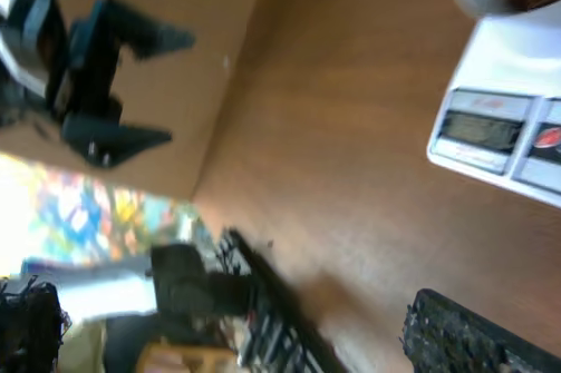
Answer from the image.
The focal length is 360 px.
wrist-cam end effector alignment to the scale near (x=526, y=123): right: 19cm; up: 0cm
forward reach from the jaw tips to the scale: 16cm
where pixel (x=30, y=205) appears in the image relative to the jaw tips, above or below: above
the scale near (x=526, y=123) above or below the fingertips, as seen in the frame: above
